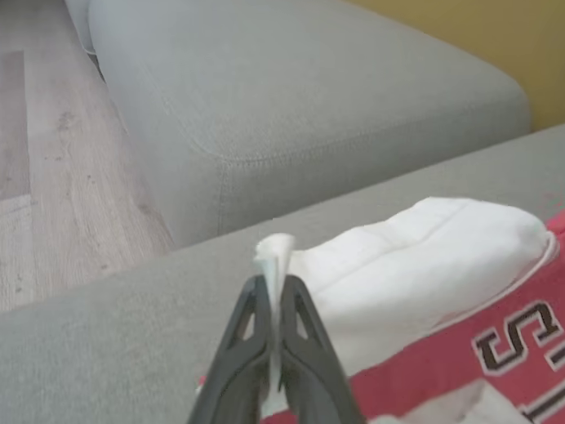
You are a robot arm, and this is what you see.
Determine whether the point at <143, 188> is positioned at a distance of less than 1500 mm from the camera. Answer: Yep.
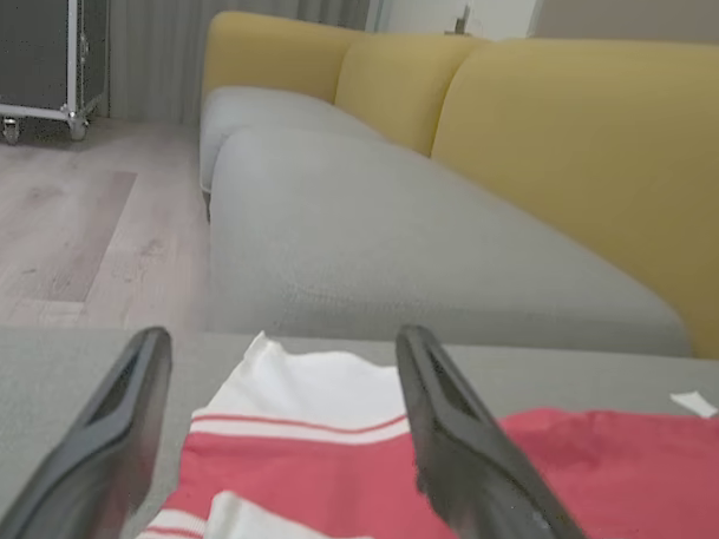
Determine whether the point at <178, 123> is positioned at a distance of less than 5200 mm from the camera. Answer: Yep.
